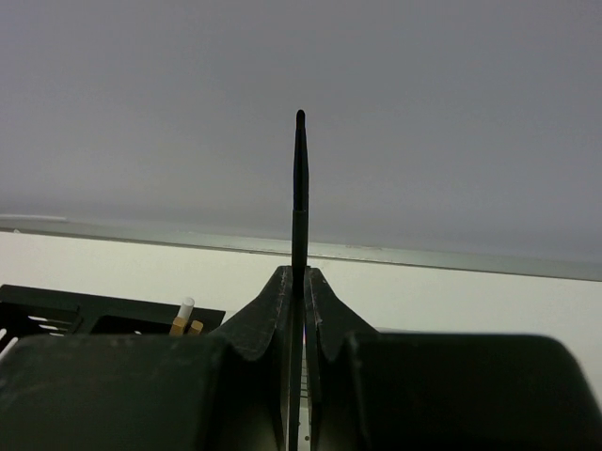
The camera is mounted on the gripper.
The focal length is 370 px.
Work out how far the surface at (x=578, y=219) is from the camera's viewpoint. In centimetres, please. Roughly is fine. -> 35 cm
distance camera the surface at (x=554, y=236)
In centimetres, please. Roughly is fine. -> 37 cm
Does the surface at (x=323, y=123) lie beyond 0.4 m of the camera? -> no
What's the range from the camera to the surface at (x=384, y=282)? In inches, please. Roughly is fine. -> 15 in
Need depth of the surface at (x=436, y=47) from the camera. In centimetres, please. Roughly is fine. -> 27 cm
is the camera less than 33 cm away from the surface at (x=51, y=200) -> no
